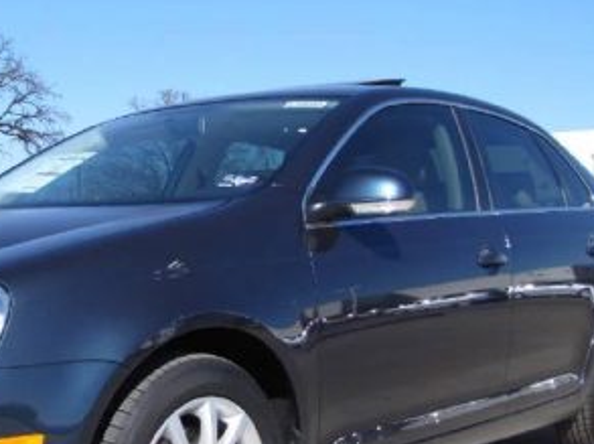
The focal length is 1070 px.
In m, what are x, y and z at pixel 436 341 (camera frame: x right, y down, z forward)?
(0.49, 0.42, 3.86)

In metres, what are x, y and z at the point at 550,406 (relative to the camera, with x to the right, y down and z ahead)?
(1.05, 0.77, 4.61)

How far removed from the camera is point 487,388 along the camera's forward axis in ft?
13.7

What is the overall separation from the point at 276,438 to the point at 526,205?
1.97 metres

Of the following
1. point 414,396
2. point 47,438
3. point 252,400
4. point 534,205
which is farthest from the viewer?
point 534,205

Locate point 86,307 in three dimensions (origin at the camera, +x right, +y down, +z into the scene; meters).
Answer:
(-0.55, 0.22, 2.76)

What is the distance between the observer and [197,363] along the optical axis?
299 centimetres

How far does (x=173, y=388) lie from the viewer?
2.90m

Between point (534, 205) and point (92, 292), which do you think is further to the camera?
point (534, 205)

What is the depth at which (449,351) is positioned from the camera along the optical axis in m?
3.92

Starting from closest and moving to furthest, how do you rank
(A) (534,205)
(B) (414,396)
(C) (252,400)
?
(C) (252,400)
(B) (414,396)
(A) (534,205)

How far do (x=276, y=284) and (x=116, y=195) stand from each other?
0.82m

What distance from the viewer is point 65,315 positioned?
272 centimetres

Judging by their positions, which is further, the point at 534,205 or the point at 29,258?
the point at 534,205

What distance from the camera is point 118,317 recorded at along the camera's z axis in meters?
2.80

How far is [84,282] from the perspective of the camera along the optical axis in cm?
280

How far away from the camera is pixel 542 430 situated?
5789 millimetres

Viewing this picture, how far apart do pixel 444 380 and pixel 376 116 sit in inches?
39.2

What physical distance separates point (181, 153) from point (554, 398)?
191 centimetres

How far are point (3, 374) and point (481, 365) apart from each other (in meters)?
2.07

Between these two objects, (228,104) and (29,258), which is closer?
(29,258)

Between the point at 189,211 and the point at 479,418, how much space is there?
60.6 inches

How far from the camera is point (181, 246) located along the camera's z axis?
3059 mm
